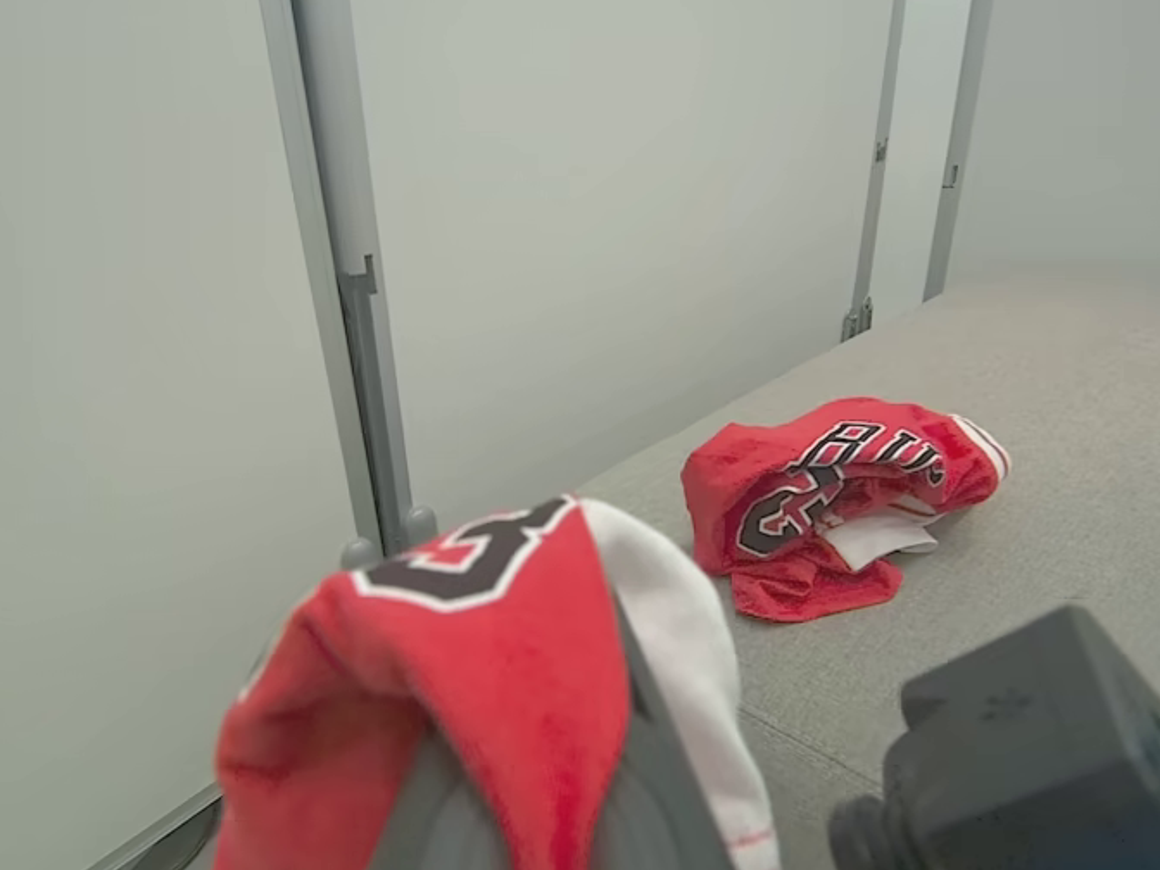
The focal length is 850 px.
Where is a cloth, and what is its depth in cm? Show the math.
Location: (803, 482)
Endpoints: (695, 538), (1008, 468)
Size in the image = sqrt((1008 - 695)**2 + (538 - 468)**2) = 321 px
Actual size ~ 18.6 cm
Depth = focal length * actual size / size in the image = 850 * 18.6 / 321 = 49.3 cm
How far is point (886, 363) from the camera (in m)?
0.820
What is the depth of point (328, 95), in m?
0.656
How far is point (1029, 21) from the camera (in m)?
1.157
